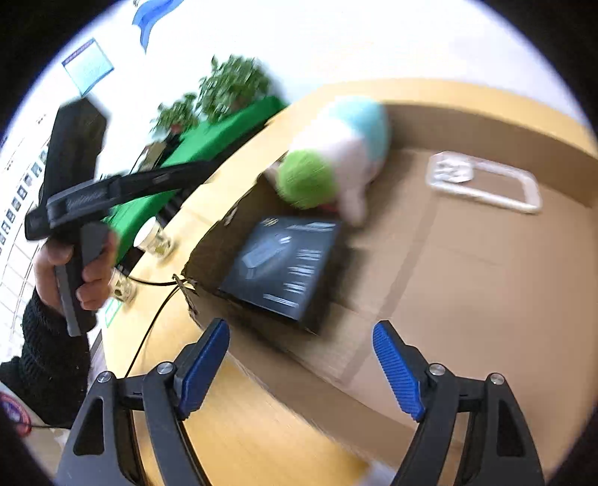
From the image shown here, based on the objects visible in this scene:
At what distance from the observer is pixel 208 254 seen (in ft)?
0.792

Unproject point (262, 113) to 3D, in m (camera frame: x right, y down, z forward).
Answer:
(-0.192, -0.740, 1.003)

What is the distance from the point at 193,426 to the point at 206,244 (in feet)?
0.720

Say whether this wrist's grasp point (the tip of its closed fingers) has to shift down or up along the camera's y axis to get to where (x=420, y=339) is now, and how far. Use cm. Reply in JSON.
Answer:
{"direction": "down", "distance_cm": 3.3}

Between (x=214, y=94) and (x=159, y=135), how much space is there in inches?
48.00

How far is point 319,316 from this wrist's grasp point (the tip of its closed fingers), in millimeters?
95

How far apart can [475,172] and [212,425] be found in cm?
45.3

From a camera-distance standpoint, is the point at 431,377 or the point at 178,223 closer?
the point at 431,377

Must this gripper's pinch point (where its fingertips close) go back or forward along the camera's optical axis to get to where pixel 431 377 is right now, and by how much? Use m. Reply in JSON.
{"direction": "back", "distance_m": 0.062}

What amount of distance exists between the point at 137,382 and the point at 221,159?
42.59 inches

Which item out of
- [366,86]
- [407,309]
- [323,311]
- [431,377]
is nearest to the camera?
[431,377]

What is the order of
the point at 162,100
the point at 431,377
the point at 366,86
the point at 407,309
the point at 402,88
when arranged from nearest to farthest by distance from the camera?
1. the point at 431,377
2. the point at 407,309
3. the point at 402,88
4. the point at 366,86
5. the point at 162,100

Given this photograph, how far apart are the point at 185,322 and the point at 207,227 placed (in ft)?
0.638

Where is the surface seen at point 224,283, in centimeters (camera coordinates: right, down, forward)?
(-8.1, 2.7, 23.9)

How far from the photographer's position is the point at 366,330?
0.197 m

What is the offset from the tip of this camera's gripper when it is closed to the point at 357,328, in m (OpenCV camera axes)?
(0.052, 0.027, 0.072)

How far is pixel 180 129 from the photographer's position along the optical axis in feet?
5.232

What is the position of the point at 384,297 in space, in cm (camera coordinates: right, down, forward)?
(8.0, 3.6, 20.7)

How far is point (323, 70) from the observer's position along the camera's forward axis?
0.750 meters

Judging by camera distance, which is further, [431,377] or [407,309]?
[407,309]

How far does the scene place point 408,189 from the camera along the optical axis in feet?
0.873

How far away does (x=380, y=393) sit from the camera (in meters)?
0.160

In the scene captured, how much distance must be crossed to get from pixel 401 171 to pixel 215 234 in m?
0.258

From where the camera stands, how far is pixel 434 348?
0.161 metres

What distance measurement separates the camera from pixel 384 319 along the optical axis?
0.641 feet

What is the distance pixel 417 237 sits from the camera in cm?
22.5

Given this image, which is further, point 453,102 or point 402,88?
point 402,88
